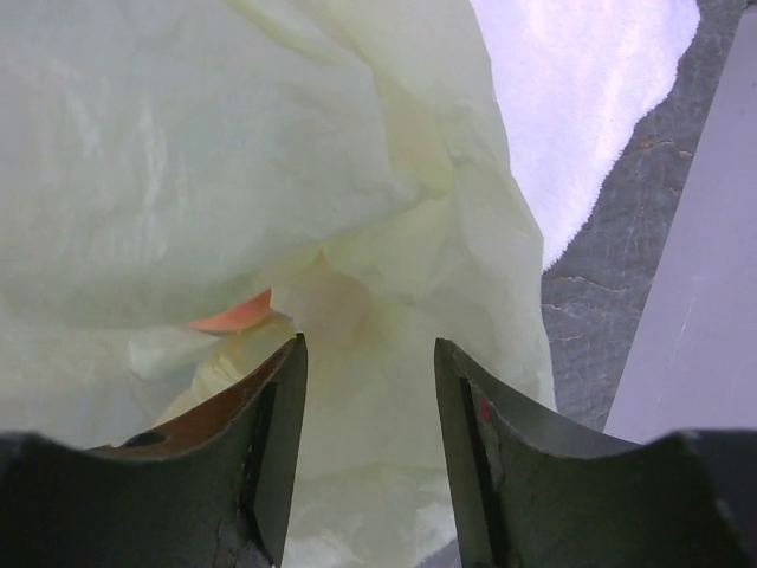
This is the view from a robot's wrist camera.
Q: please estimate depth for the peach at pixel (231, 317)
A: Roughly 7in.
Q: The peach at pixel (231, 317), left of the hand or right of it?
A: Left.
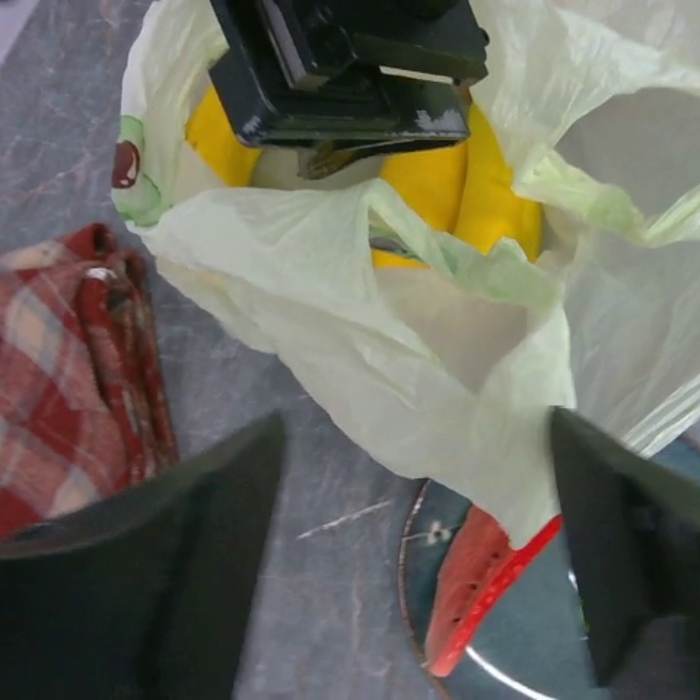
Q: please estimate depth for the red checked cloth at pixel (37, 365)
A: Roughly 14in.
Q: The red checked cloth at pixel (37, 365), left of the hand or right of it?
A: Left.
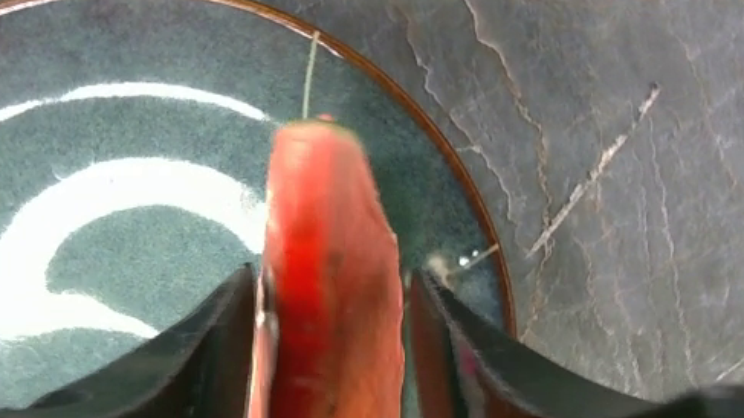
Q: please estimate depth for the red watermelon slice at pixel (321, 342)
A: Roughly 5in.
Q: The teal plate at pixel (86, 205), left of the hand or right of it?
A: Left.
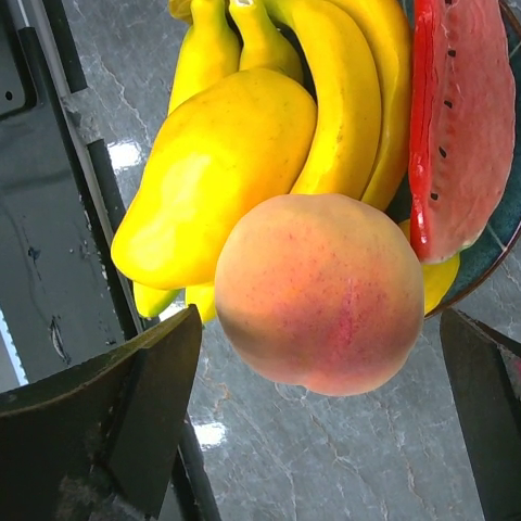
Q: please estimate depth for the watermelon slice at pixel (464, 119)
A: Roughly 7in.
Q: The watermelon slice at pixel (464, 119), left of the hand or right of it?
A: Right.
